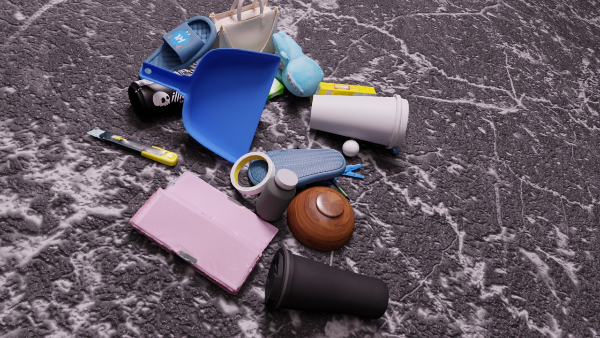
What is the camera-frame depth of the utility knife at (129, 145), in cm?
88.1
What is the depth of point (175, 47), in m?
0.957
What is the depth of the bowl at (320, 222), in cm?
88.5
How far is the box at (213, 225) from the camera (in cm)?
80.9
